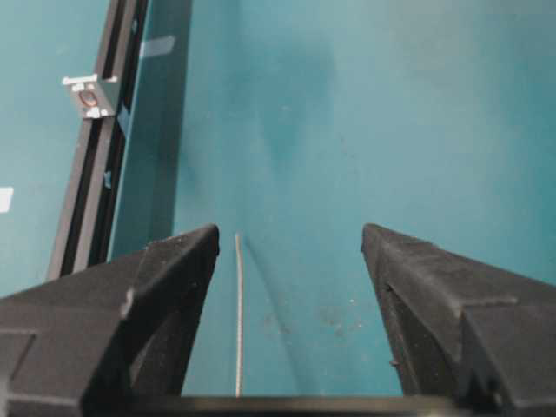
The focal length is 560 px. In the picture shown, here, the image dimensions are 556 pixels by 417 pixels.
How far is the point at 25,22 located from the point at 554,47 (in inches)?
15.34

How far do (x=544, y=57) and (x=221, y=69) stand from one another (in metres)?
0.216

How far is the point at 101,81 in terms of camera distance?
305mm

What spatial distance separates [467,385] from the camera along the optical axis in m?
0.091

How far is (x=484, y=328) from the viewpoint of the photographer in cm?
8.5

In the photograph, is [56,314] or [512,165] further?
[512,165]

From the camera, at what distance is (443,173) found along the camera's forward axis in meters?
0.326

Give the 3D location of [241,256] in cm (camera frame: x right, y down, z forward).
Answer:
(-1.8, 2.2, 30.5)

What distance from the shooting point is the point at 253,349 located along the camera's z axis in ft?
0.899

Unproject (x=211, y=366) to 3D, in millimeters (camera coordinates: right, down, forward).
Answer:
(-30, 72, 271)

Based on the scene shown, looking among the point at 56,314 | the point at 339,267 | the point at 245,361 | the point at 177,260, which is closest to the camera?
the point at 56,314

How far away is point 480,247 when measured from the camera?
0.296 m

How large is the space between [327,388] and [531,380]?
192 mm

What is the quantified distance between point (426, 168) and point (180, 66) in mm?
187

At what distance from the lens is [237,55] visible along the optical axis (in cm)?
39.9

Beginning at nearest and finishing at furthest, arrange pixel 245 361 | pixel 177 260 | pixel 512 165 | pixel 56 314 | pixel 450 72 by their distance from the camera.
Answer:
pixel 56 314, pixel 177 260, pixel 245 361, pixel 512 165, pixel 450 72

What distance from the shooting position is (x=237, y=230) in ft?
1.033

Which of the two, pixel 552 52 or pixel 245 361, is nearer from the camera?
pixel 245 361

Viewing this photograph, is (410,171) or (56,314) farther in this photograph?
(410,171)

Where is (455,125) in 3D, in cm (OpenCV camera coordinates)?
(11.1, -5.6, 34.5)

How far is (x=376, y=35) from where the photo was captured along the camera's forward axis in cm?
40.0

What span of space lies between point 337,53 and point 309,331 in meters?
0.207

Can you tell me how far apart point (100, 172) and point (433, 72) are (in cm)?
22.3
